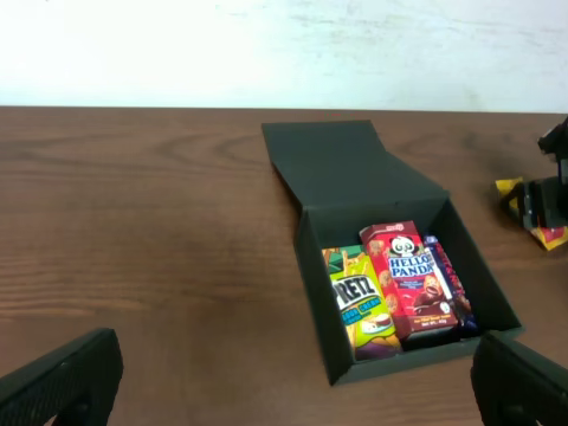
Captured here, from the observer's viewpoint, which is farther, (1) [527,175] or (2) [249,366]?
(1) [527,175]

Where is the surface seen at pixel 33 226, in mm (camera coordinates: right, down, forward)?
(-307, 17, 476)

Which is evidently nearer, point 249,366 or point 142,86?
point 249,366

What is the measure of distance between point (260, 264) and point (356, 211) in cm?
13.7

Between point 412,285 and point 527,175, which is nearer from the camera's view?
point 412,285

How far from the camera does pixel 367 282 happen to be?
45.4 cm

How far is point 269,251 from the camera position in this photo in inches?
19.72

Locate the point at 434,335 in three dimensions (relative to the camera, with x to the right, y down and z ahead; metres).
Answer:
(0.169, 0.137, 0.424)

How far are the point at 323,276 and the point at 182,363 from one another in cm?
17.4

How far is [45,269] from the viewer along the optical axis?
446mm

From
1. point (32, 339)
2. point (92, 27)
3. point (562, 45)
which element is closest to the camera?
point (32, 339)

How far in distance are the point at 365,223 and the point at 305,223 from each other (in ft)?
0.273

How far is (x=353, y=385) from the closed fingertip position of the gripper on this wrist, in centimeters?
35.9

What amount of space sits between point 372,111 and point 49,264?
1.860ft

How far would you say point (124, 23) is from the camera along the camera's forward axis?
0.557 metres

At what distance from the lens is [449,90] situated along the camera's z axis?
0.741 meters

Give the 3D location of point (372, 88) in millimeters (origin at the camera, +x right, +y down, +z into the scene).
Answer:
(164, -232, 709)

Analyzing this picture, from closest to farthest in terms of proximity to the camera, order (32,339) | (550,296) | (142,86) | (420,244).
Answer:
(32,339) → (420,244) → (550,296) → (142,86)

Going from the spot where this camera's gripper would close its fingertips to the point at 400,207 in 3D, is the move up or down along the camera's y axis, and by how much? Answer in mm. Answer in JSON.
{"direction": "up", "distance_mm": 41}

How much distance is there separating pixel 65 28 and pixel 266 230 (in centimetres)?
40.7

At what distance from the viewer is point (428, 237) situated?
507 millimetres

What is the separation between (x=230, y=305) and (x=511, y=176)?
531mm

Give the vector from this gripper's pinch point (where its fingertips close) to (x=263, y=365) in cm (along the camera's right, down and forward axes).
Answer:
(-2.4, 13.0, 31.8)

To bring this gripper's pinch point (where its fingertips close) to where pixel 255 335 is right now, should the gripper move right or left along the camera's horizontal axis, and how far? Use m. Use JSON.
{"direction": "left", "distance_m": 0.034}

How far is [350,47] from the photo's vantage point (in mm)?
642

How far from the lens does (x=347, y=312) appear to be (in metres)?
0.425

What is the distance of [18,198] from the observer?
0.498 metres
